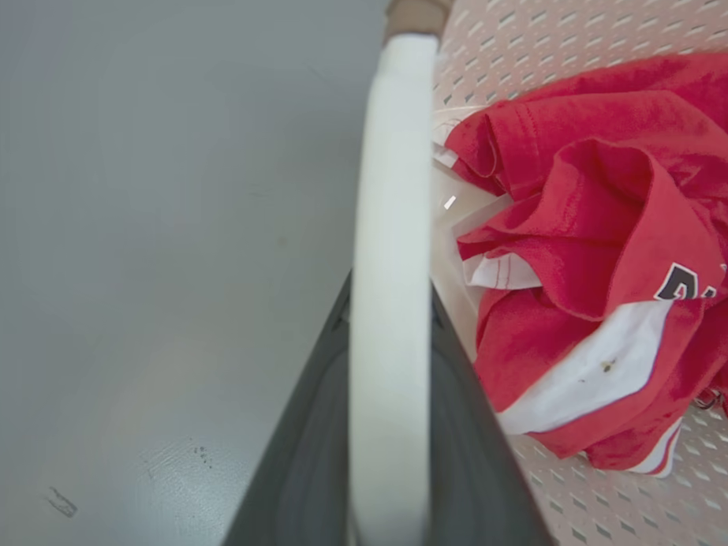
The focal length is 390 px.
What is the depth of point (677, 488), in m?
0.178
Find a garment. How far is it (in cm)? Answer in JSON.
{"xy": [675, 259], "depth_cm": 13.7}
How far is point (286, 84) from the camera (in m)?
0.301
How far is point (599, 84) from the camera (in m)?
0.160
